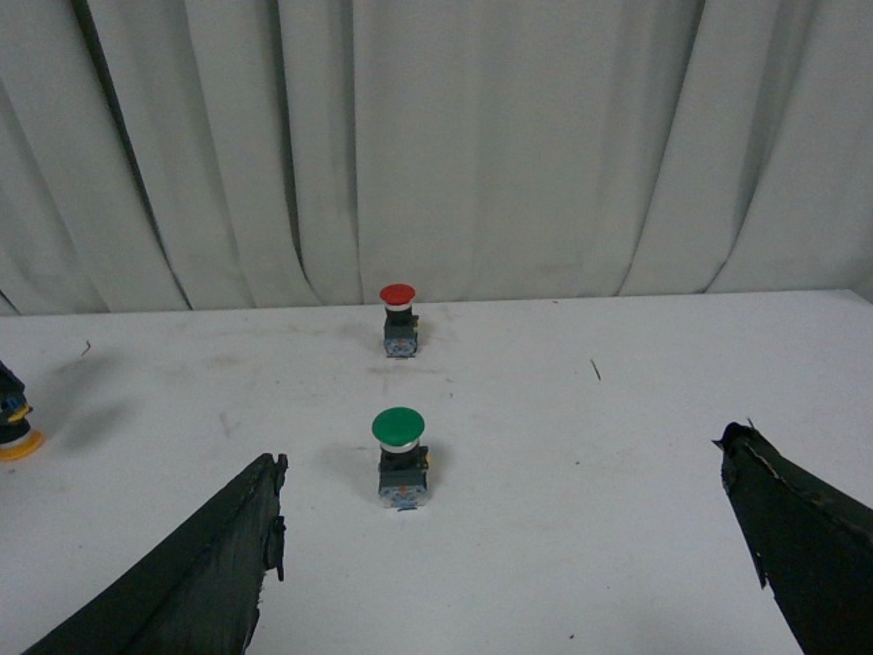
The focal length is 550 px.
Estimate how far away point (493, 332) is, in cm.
64.2
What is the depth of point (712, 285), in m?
0.70
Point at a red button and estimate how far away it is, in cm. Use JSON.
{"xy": [396, 294], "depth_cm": 57.5}
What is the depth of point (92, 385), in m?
0.57
